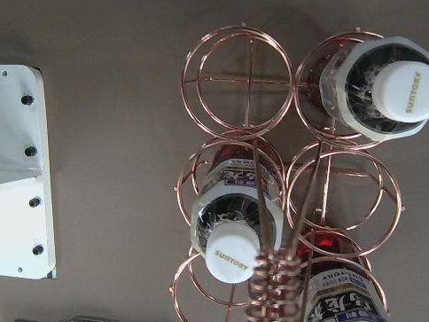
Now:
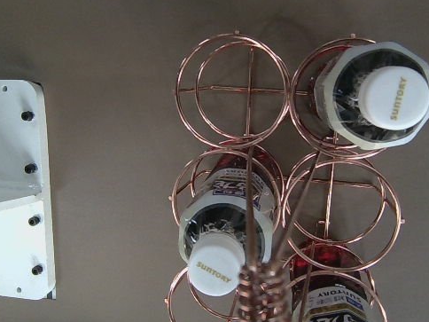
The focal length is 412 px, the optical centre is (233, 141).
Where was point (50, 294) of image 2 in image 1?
[51, 273]
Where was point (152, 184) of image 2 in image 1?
[152, 169]
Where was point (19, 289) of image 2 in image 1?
[20, 269]
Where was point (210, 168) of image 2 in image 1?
[211, 158]
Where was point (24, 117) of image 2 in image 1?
[24, 101]
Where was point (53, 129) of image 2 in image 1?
[53, 113]
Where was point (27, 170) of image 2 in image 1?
[27, 153]
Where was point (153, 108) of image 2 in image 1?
[153, 95]
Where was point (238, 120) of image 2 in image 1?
[237, 110]
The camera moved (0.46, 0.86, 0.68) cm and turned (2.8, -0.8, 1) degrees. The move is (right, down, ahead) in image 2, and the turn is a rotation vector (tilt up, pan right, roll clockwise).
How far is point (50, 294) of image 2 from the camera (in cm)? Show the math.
Match in image 1: (51, 273)
Lens distortion: small
With the camera's turn undone = (51, 273) rotated by (-2.8, 0.8, -1) degrees = (57, 298)
Shift in x = 57 - 50 = 7 px, too small to triangulate
Estimated depth ≈ 48.6 cm
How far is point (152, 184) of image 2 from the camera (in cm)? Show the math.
Match in image 1: (152, 169)
Lens distortion: small
With the camera's turn undone = (152, 169) rotated by (-2.8, 0.8, -1) degrees = (158, 191)
Shift in y = 191 - 184 = 7 px, too small to triangulate
Estimated depth ≈ 44.9 cm
